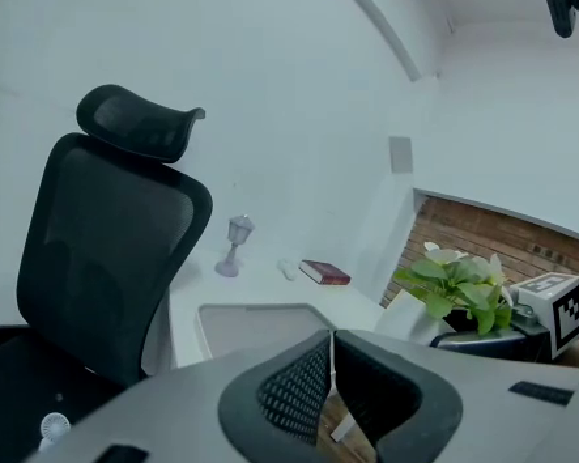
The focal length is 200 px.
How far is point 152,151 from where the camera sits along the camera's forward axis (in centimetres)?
35.9

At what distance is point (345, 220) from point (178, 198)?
79.1 cm

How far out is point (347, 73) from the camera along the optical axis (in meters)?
0.731

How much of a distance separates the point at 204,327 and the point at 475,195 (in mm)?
1184

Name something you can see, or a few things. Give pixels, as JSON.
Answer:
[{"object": "flower", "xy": [464, 285]}]

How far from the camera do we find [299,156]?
76.5cm

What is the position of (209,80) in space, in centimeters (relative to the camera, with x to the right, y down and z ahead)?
(-26.7, -46.8, 52.9)

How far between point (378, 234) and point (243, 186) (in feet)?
2.566

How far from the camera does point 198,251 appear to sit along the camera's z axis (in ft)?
2.125

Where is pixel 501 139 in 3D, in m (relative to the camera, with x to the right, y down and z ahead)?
(1.065, -0.501, 0.604)

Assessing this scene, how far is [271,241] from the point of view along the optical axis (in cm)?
81.8

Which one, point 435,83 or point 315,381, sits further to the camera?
point 435,83

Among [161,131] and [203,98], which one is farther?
[203,98]

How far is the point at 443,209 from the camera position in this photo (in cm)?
94.7

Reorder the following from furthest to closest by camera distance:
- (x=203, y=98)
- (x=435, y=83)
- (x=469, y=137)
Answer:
(x=435, y=83), (x=469, y=137), (x=203, y=98)

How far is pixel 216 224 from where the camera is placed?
690 millimetres

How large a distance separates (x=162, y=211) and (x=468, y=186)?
1.235 meters

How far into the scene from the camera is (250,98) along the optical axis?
60.8 centimetres
